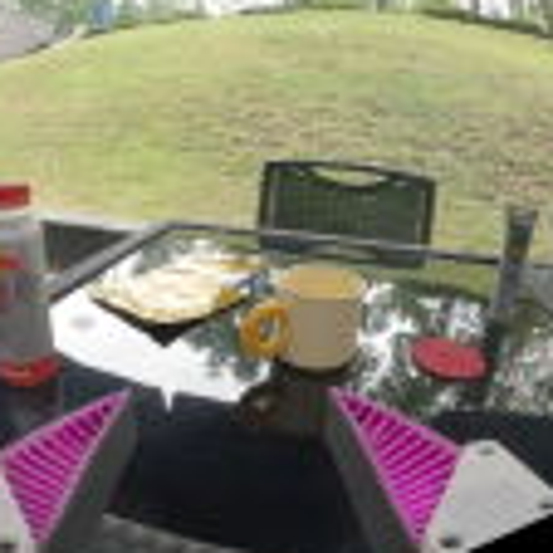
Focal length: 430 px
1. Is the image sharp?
No, the image looks soft and low in resolution.
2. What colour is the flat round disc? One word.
Red
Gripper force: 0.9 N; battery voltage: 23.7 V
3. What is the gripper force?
The gripper force is 0.9 N.
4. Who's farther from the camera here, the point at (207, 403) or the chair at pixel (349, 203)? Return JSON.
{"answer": "chair at pixel (349, 203)"}
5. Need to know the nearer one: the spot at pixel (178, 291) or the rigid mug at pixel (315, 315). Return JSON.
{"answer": "rigid mug"}
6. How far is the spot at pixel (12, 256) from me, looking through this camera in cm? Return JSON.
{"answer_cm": 28.2}
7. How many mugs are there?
Just one
